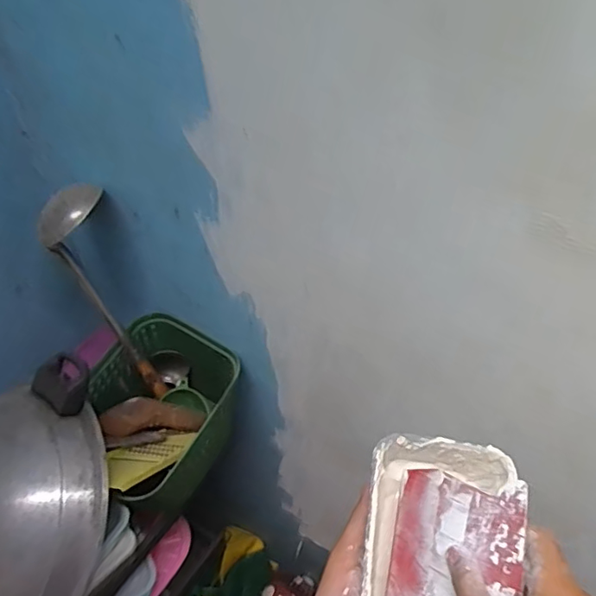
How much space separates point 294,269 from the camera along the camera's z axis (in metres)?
0.569

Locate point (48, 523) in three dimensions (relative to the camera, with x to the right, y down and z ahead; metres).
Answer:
(-0.245, 0.227, 0.558)

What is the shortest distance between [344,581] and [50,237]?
46.3cm

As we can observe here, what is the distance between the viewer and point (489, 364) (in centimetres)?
45.5

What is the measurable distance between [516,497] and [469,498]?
36mm

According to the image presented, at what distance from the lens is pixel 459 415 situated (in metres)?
0.503

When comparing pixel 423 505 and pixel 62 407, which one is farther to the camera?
pixel 62 407

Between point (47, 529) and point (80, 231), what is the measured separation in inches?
13.86

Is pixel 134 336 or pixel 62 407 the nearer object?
pixel 62 407

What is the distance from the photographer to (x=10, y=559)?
0.558 metres

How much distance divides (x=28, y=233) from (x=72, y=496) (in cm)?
34.5

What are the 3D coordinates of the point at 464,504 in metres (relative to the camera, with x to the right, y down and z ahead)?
(0.116, 0.144, 0.351)

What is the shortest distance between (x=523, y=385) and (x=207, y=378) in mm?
508

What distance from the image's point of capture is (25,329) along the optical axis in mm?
798

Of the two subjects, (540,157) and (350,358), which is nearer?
(540,157)

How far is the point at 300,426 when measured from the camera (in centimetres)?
77.5

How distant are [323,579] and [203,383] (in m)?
0.476

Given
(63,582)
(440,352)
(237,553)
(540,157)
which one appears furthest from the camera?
(237,553)

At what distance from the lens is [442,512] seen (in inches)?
14.19

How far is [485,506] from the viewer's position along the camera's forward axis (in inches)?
13.34

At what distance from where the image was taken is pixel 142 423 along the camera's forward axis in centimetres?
73.6

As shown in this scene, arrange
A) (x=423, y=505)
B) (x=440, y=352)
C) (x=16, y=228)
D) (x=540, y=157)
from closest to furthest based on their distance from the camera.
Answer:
1. (x=540, y=157)
2. (x=423, y=505)
3. (x=440, y=352)
4. (x=16, y=228)

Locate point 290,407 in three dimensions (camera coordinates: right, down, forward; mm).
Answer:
(-8, 154, 747)
